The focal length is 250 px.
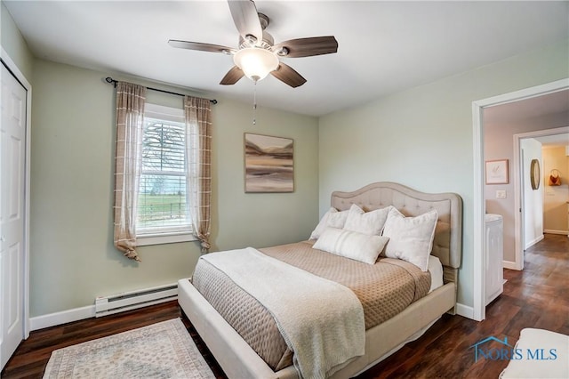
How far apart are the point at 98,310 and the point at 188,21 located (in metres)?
2.78

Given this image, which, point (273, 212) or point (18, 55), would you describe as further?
point (273, 212)

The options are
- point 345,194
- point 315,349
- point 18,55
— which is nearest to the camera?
point 315,349

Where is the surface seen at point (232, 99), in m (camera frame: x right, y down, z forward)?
(-0.70, -1.22, 3.41)

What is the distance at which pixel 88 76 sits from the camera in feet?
8.39

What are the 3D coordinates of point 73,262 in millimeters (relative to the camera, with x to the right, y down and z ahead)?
(-2072, 711, 2477)

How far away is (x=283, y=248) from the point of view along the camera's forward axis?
294 centimetres

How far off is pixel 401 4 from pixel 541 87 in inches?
60.8

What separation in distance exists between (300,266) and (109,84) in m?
2.70

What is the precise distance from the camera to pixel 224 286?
1.92 metres

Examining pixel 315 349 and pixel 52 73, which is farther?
pixel 52 73

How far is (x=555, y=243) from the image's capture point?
18.3 feet

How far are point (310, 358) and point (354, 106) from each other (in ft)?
10.7

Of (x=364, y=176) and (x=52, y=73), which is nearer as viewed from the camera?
(x=52, y=73)

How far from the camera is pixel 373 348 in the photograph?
67.7 inches

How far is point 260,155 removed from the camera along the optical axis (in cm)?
366

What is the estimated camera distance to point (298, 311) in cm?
141

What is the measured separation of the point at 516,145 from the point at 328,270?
4.03 metres

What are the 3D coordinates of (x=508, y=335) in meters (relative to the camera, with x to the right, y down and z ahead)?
(1.96, 1.28, 2.21)

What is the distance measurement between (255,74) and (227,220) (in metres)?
2.11

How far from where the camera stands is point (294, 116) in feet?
13.3

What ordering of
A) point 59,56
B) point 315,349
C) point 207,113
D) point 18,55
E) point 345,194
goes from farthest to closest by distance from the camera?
1. point 345,194
2. point 207,113
3. point 59,56
4. point 18,55
5. point 315,349

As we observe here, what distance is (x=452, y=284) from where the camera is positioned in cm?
255
